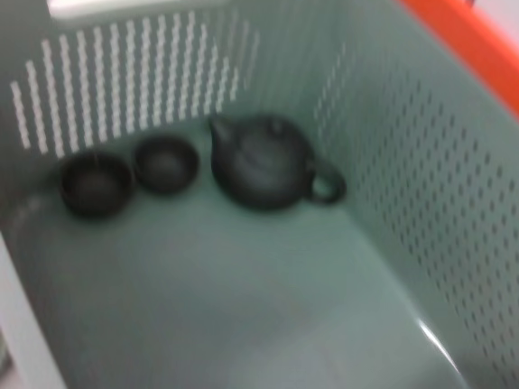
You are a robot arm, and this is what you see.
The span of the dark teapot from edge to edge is 8.6cm.
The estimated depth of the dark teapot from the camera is 39.2cm.
